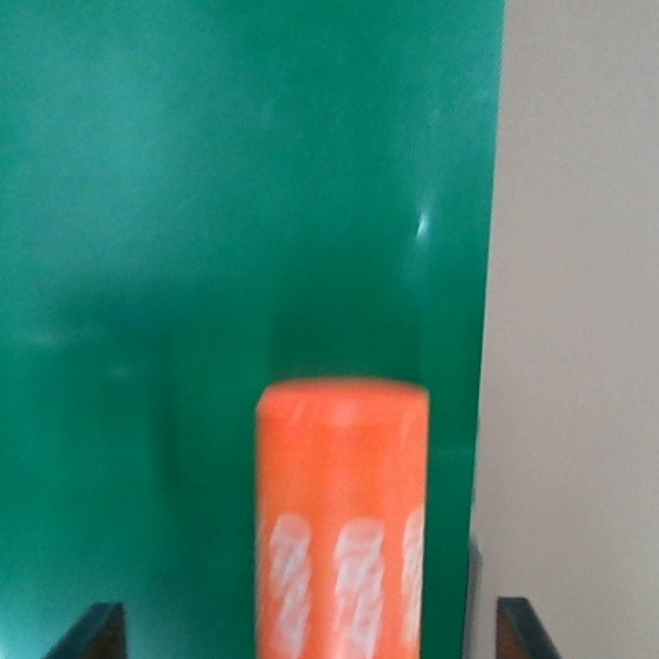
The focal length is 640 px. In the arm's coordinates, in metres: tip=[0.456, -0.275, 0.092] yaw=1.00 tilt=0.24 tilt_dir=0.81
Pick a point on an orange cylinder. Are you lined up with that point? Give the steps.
Orange cylinder: at (342, 554)
Spot straight below the gripper: (315, 615)
Offset right in the picture ≈ 0.006 m
Offset up in the picture ≈ 0.018 m
Picture right, in the arm's axes = (cos(yaw), sin(yaw)) = (cos(1.00), sin(1.00)) = (0.540, 0.841)
Picture up, in the arm's axes = (-sin(yaw), cos(yaw)) = (-0.841, 0.540)
Move = offset right · picture right + offset up · picture up = 0.006 · (0.540, 0.841) + 0.018 · (-0.841, 0.540) = (-0.012, 0.015) m
New position = tip + move = (0.456, -0.275) + (-0.012, 0.015) = (0.444, -0.260) m
Length of the move = √((-0.012)² + 0.015²) = 0.019 m
Lined up (within 0.02 m)? 0.019 < 0.02, so yes
